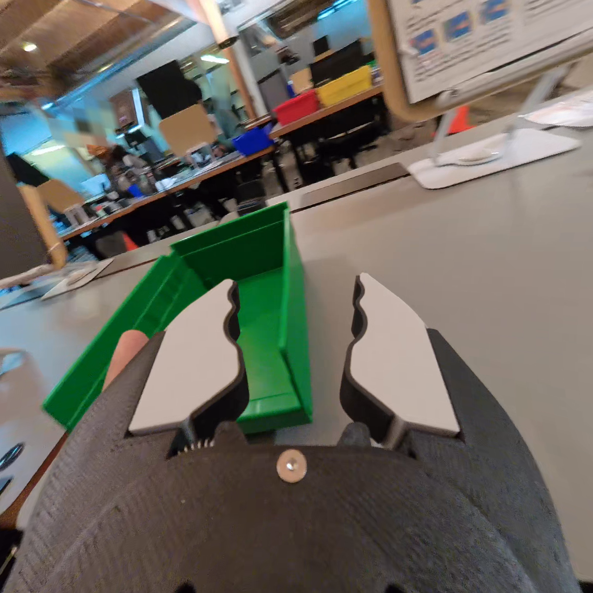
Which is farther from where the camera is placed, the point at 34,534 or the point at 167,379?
the point at 167,379

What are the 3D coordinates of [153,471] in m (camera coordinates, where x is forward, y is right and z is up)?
(0.050, -0.028, -0.035)

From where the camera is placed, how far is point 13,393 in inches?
17.57

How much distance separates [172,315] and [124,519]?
1.139 ft

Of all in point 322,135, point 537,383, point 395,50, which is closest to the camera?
point 537,383

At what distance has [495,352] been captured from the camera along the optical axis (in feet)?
0.692

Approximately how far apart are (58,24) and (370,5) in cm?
767.7

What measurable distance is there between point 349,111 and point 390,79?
156.8cm

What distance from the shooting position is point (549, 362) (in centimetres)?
19.2

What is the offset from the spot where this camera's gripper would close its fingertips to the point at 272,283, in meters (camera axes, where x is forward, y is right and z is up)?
(0.263, -0.039, 0.012)

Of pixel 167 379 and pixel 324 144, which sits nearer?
pixel 167 379

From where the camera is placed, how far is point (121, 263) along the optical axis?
83.0 centimetres

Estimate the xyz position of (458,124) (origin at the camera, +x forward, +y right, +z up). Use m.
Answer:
(2.444, 1.588, 1.694)

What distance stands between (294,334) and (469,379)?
5.45 inches

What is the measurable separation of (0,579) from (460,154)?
0.979 meters

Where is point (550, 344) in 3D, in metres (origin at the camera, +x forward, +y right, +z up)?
(0.200, 0.205, -0.038)

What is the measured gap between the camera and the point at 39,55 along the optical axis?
16.277 feet

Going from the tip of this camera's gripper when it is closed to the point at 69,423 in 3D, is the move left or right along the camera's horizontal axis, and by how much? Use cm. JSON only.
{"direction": "left", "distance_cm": 19.1}

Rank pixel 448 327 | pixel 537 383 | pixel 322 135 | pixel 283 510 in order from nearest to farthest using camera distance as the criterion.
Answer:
pixel 283 510, pixel 537 383, pixel 448 327, pixel 322 135

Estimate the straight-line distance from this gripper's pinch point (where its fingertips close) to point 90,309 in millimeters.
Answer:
709

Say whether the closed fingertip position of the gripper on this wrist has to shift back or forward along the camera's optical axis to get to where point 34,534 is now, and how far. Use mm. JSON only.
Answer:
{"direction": "back", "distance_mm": 99}

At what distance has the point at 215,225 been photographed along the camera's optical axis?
794 millimetres

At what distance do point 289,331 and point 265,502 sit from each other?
0.135 metres

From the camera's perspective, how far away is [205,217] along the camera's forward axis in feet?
11.717

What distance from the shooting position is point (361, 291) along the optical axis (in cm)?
11.2

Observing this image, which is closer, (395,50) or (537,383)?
(537,383)

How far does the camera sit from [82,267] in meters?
0.868
